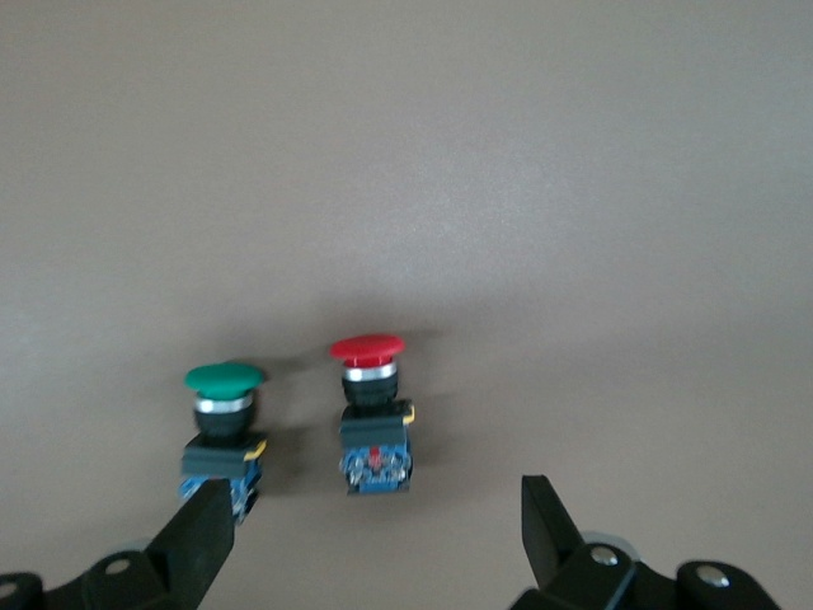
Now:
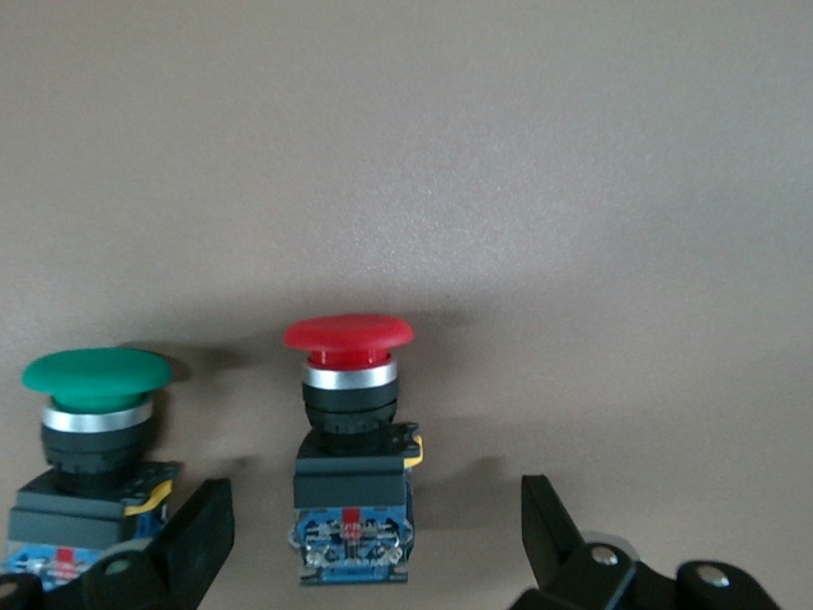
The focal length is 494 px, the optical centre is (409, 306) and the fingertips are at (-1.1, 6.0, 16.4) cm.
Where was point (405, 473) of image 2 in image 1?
[405, 427]
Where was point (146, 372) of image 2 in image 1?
[248, 378]
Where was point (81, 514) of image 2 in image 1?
[221, 458]
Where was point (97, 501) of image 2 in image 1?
[229, 451]
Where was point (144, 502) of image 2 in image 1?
[254, 452]
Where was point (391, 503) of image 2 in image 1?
[397, 443]
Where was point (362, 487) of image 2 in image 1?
[380, 435]
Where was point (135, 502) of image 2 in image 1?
[250, 451]
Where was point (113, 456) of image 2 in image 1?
[235, 426]
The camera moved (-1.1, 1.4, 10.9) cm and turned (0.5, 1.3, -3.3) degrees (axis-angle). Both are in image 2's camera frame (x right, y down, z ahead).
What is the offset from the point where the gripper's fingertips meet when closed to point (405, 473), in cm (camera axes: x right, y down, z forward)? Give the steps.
In image 1: (405, 427)
Lens distortion: small
Corrected for the turn = (405, 427) rotated by (-0.5, -1.3, 3.3) degrees = (387, 431)
Shift in y = 431 - 473 = -42 px
Pixels from centre = 431 - 306 = 125 px
Depth = (focal length * move down - pixels from centre * move ahead) / shift = (494 * 1.4 - 125 * 10.9) / (-42) = (691.6 - 1362.5) / (-42) = -670.9 / (-42) = 16.0 cm
Right of the camera = (x - centre x) * depth / focal length = (405 - 409) * 16.0 / 494 = -0.1 cm
Down from the camera = (y - centre y) * depth / focal length = (473 - 306) * 16.0 / 494 = 5.4 cm
From the fingertips = (right, down, depth) - fingertips = (-0.1, 5.4, 16.0) - (-1.1, 6.0, 16.4) = (1.0, -0.6, -0.4) cm
Between the fingers? yes
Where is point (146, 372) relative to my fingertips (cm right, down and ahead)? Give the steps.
In image 1: (248, 378)
Lens distortion: small
Corrected for the turn = (248, 378) rotated by (-0.5, -1.3, 3.3) degrees = (231, 373)
Shift in x = 231 - 146 = 85 px
Pixels from centre = 231 - 409 = -178 px
Depth = (focal length * move right - pixels from centre * move ahead) / shift = (494 * (-1.1) - (-178) * 10.9) / 85 = (-543.4 - (-1940.2)) / 85 = 1396.8 / 85 = 16.4 cm
Right of the camera = (x - centre x) * depth / focal length = (146 - 409) * 16.4 / 494 = -8.7 cm
Down from the camera = (y - centre y) * depth / focal length = (372 - 306) * 16.4 / 494 = 2.2 cm
From the fingertips = (right, down, depth) - fingertips = (-8.7, 2.2, 16.4) - (-1.1, 6.0, 16.4) = (-7.6, -3.8, 0.0) cm
Between the fingers? no
